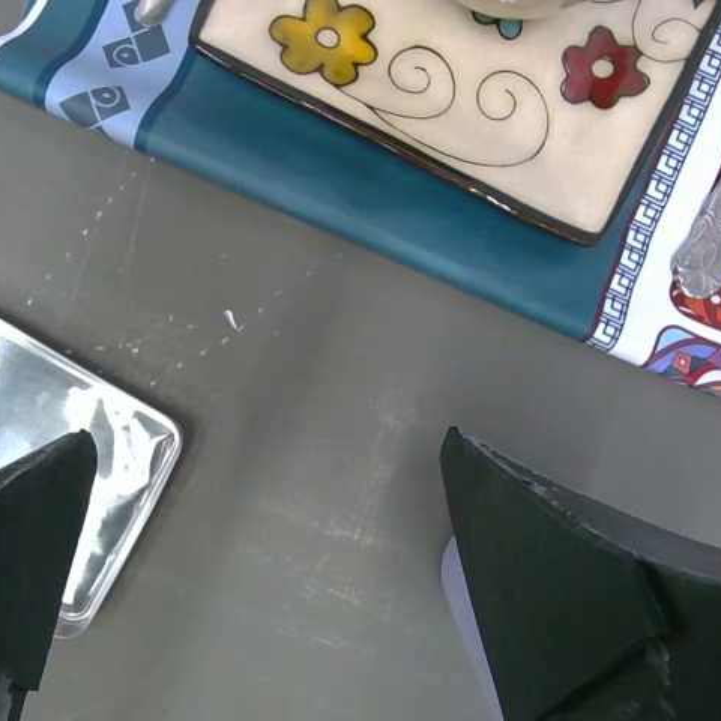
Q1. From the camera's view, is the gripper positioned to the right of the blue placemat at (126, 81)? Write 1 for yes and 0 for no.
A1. 1

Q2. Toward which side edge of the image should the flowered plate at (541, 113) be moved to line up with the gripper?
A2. Left.

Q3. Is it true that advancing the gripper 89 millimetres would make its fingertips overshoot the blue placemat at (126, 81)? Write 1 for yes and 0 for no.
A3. 0

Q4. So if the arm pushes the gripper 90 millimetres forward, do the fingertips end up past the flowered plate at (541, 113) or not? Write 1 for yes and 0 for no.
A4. 0

